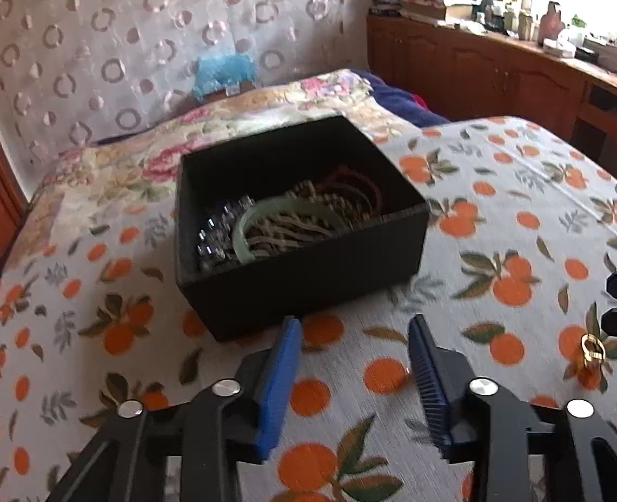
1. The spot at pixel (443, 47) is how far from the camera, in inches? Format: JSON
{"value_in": 52.6}
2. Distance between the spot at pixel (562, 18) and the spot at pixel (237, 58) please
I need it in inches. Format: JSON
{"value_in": 67.9}
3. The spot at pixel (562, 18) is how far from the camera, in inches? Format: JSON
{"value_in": 33.3}
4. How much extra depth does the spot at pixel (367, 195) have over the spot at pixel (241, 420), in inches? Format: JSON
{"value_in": 5.8}
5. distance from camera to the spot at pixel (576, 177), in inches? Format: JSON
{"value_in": 9.7}
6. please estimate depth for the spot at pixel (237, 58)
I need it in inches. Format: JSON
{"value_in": 66.5}
